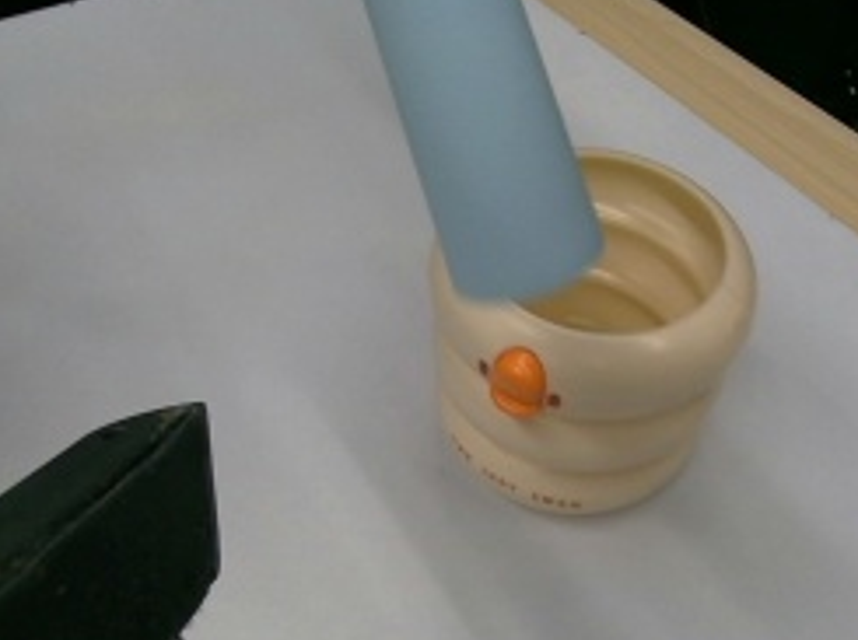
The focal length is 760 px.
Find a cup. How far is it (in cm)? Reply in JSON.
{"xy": [579, 368], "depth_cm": 21.1}
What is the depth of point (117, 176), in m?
0.383
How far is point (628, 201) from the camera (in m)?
0.267
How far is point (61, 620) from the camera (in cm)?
6.2
